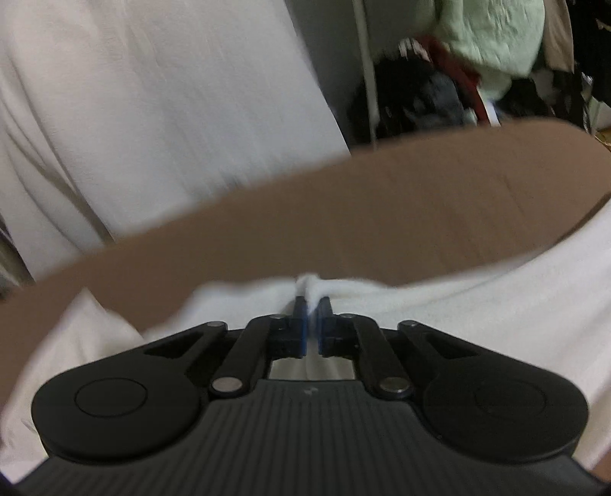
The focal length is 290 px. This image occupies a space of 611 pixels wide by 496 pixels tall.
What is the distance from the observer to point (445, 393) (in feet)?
0.192

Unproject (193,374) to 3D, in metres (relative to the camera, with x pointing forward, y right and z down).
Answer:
(0.071, -0.033, 0.035)

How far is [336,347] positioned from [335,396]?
3.9 centimetres

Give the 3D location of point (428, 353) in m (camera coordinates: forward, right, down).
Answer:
(0.076, 0.035, 0.030)

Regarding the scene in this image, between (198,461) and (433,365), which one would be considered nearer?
(198,461)

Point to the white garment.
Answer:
(477,305)

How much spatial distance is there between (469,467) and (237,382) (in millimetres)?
58

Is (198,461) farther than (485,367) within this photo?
No

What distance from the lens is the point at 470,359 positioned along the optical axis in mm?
70

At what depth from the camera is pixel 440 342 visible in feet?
0.280

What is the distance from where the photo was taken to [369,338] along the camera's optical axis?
3.42 inches

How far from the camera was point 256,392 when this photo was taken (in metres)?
0.063

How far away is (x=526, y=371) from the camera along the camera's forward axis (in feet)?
0.193

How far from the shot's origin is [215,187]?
0.475m

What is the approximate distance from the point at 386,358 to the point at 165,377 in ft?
0.202

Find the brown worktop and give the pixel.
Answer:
(382, 214)

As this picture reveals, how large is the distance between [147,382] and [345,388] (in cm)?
5.1

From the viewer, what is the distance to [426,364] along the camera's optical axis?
0.237 ft
